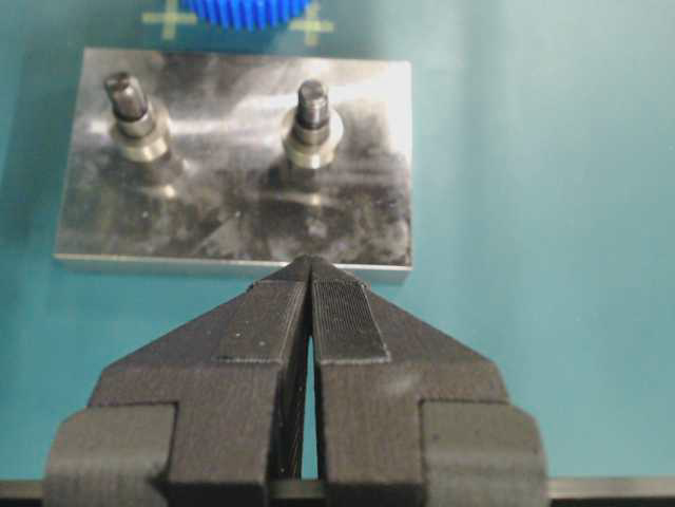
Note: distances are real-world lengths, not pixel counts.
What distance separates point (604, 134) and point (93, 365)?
0.261 m

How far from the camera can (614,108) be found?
33.2 centimetres

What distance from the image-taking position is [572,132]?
12.85 inches

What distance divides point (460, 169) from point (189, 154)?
4.95 inches

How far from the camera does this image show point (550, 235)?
309 millimetres

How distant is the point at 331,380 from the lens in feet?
0.269

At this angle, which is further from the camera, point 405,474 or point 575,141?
point 575,141

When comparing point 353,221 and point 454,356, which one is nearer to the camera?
point 454,356

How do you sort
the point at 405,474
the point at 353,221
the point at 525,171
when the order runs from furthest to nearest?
1. the point at 525,171
2. the point at 353,221
3. the point at 405,474

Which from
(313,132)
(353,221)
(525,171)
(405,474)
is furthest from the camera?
(525,171)

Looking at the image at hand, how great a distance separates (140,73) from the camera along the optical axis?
30.2 cm

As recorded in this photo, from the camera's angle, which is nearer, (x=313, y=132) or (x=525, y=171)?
(x=313, y=132)

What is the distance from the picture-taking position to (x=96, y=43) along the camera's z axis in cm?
33.1

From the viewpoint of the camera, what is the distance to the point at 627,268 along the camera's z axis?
0.306 metres

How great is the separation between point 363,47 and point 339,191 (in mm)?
92

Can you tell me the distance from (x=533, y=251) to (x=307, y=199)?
0.351ft

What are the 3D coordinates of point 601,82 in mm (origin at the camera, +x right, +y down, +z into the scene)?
(139, -83, 336)

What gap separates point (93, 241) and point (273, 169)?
0.265ft

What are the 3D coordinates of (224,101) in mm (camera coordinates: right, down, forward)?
(-45, -66, 299)

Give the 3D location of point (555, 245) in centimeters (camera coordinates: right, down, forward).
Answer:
(10.6, -0.2, 30.8)

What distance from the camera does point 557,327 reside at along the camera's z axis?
0.972ft

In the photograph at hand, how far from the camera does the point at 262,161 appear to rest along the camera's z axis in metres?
0.291

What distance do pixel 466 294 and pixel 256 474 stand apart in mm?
239
